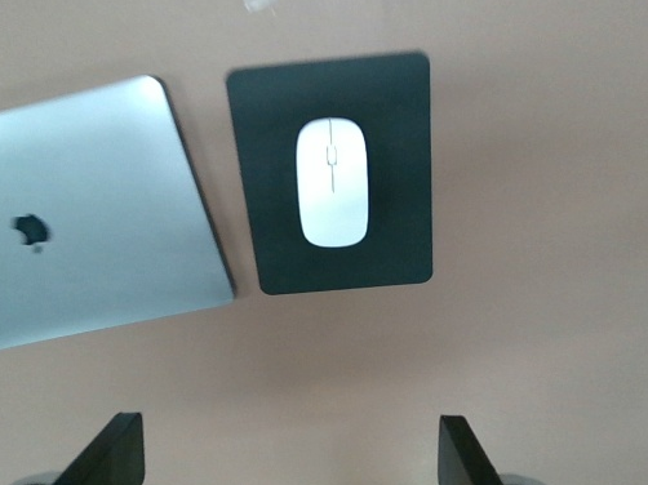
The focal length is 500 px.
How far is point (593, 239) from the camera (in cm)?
45.4
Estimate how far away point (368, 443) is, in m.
0.56
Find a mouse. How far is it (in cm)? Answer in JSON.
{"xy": [333, 174], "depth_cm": 41.5}
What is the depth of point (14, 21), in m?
0.38
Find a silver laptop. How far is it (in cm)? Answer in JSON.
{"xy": [57, 219], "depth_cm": 43.1}
